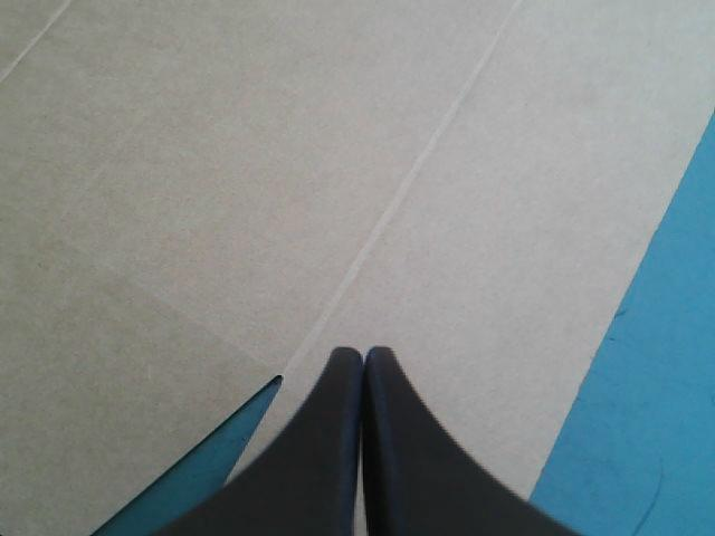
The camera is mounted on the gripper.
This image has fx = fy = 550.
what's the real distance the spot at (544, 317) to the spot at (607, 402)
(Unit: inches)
1.5

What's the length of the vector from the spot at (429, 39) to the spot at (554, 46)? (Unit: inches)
2.3

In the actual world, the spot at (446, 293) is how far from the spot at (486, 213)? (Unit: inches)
1.5

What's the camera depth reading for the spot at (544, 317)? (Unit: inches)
8.7

